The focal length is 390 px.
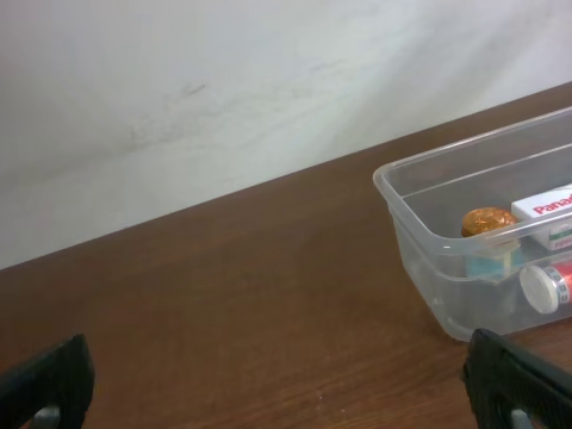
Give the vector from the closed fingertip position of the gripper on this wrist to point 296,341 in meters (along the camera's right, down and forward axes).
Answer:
(0.010, 0.072, 0.229)

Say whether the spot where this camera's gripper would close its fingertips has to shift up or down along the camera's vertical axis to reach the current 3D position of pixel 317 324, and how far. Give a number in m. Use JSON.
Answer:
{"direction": "down", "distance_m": 0.061}

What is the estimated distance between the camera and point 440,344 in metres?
0.28

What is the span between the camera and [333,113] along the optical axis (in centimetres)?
61.0

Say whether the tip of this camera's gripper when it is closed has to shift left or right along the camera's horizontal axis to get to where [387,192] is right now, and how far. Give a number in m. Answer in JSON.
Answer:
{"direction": "right", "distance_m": 0.082}

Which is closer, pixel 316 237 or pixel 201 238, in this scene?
pixel 316 237

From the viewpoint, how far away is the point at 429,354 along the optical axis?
279 mm

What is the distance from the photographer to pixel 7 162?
0.58m

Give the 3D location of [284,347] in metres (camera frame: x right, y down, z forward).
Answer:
(-0.002, 0.111, 0.322)

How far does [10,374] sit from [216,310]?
0.33 m

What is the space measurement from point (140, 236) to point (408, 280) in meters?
0.42

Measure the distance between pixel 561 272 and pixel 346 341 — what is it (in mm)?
159

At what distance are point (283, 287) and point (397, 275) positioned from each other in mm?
113

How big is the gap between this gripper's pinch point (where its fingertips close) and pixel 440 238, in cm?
17.8

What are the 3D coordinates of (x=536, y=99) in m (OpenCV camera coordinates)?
(0.399, -0.183, 0.613)

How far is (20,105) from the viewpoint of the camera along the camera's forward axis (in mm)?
548

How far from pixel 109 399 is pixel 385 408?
235mm

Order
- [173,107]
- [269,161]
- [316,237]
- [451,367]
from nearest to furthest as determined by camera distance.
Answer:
[451,367], [316,237], [173,107], [269,161]

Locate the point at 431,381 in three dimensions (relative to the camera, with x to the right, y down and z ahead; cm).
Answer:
(9.9, 11.3, 26.0)

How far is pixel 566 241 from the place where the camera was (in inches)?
9.61

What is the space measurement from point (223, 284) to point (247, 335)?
0.10m

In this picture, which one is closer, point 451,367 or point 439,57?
point 451,367

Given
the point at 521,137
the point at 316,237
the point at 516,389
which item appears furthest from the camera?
the point at 316,237

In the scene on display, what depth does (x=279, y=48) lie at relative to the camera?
559 mm

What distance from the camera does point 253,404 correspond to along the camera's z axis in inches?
11.12

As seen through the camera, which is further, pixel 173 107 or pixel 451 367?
pixel 173 107

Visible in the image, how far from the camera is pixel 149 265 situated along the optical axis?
0.52m
